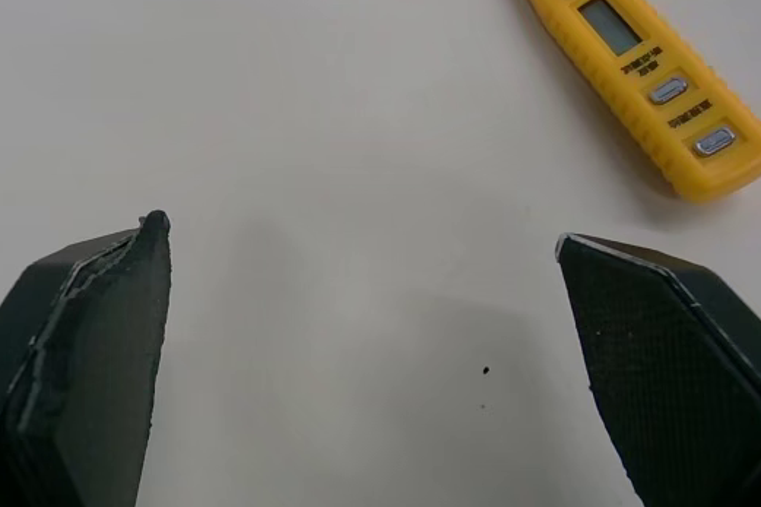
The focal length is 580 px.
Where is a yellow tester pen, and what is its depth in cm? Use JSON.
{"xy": [712, 148], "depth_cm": 11.9}
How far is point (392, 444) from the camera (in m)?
0.106
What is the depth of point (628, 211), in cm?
12.4
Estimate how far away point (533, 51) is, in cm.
15.2
